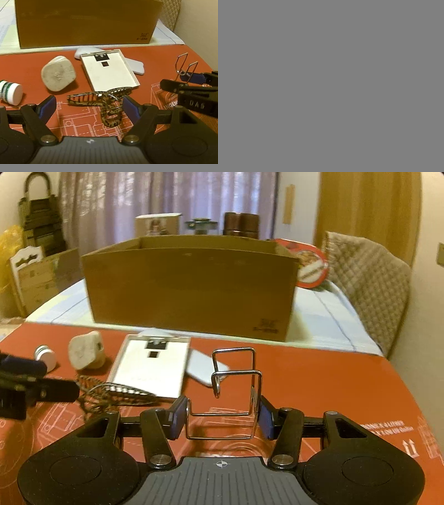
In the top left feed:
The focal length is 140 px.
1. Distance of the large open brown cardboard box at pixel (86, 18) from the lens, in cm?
27.6 centimetres
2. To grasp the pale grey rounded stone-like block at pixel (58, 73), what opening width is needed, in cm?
5.1 centimetres
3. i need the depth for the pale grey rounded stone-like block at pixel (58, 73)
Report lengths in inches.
8.0 inches
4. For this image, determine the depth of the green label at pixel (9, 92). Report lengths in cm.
16.5 centimetres
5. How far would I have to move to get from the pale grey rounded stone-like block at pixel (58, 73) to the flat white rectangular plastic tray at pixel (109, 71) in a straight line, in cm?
9.4 centimetres
